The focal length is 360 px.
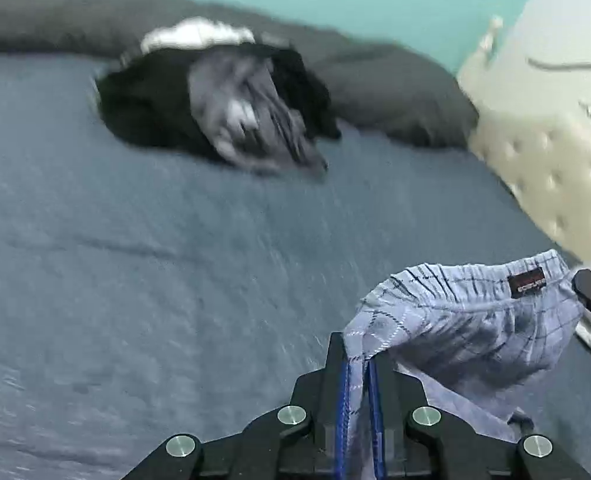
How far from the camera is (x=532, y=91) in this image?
949 millimetres

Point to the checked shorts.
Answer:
(449, 317)

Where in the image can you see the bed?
[61,230]

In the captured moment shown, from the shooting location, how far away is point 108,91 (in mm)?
473

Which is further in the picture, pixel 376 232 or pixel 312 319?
pixel 376 232

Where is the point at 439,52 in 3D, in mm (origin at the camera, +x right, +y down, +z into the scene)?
(526, -731, 1180)

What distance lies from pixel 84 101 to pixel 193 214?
1.133ft

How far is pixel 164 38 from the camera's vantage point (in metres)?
0.673

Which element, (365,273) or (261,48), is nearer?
(365,273)

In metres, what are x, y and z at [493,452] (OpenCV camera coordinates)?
(0.039, 0.045, 0.058)

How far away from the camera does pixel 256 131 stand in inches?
21.29

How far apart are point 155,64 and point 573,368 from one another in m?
0.848

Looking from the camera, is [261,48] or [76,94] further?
[261,48]

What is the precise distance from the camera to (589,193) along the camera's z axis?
75.6 centimetres

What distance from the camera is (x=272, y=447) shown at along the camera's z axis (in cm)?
6.5

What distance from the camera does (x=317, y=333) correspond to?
34.3 cm

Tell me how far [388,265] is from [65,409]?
0.421 metres

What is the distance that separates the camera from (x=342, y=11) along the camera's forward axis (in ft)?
3.339

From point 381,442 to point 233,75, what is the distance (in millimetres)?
604
